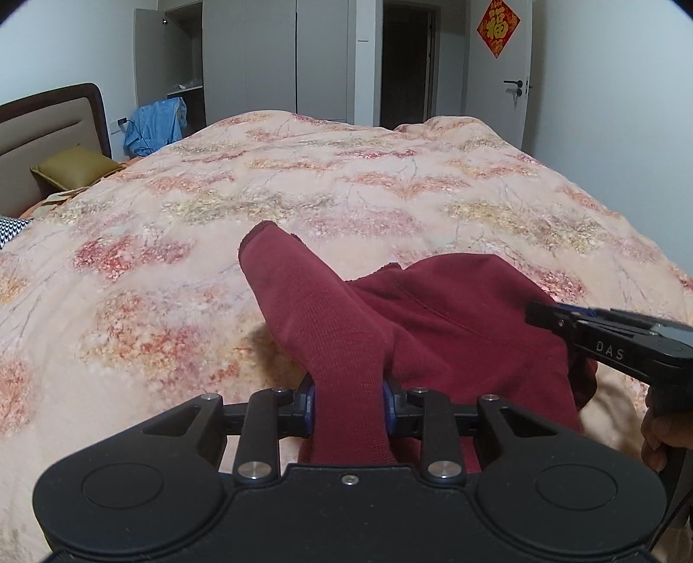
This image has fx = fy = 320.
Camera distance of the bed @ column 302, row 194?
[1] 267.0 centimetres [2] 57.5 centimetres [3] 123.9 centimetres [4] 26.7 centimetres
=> [2] 57.5 centimetres
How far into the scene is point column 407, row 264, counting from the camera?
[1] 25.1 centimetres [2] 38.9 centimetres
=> [2] 38.9 centimetres
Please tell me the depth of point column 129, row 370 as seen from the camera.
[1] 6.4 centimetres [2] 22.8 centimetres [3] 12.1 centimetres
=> [2] 22.8 centimetres
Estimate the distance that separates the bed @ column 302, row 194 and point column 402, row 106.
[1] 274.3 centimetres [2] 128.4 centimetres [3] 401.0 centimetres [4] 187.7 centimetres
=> [3] 401.0 centimetres
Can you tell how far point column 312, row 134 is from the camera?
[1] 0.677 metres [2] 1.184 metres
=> [2] 1.184 metres
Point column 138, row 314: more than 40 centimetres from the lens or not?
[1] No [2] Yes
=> [1] No
